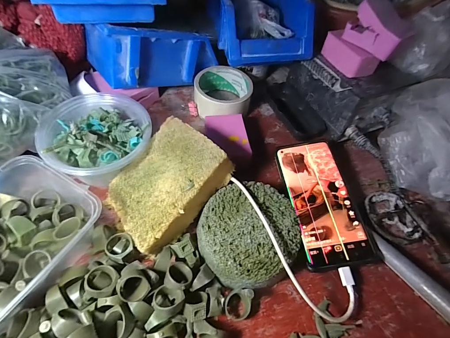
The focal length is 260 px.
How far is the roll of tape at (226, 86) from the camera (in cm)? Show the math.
Edge pixels: (193, 91), (253, 91)
True size ≈ 9.0 cm
Size in pixels = 253 - 193 = 60 px
Depth = focal length × true size / size in pixels = 260 × 9.0 / 60 = 39.0 cm
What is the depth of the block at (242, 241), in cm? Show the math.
Edge pixels: (248, 181), (248, 288)
True size ≈ 11.4 cm
Size in pixels = 288 - 181 = 107 px
Depth = focal length × true size / size in pixels = 260 × 11.4 / 107 = 27.7 cm
